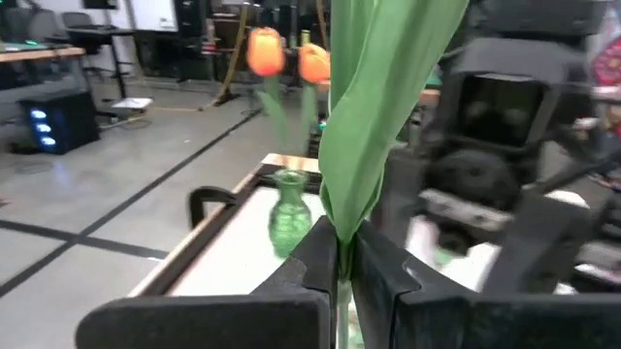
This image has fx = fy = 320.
**Question:** Say the depth of the flower seen at (266, 53). Use mm. Tell me briefly.
**Answer:** The flower seen at (266, 53) sits about 313 mm away.

**Question:** Please tell me the depth of the green leaf seen at (412, 25) as seen from the camera. Use mm. Tell me briefly.
**Answer:** The depth is 74 mm.

**Question:** I'm curious how wide the flower seen at (266, 53) is. Use mm. Tell me briefly.
**Answer:** 36 mm, roughly.

